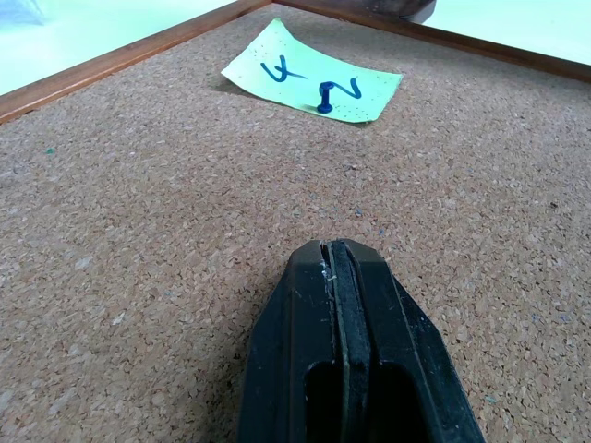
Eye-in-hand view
[request] Figure out the depth difference between pixel (473, 72) and the closer pixel (82, 180)
Use millimeters.
[reply] 66 mm
[request] what's the gap in depth from pixel (158, 269) to pixel (286, 53)
Use millimeters.
[reply] 88 mm
[request] Estimate the camera's range to pixel (15, 170). Use millimeters.
[reply] 135 mm
[request] which is deeper pixel (351, 249) or pixel (406, 112)
[reply] pixel (406, 112)
[request] How far is pixel (82, 180) from pixel (286, 53) (millimeters)?
[reply] 123 mm
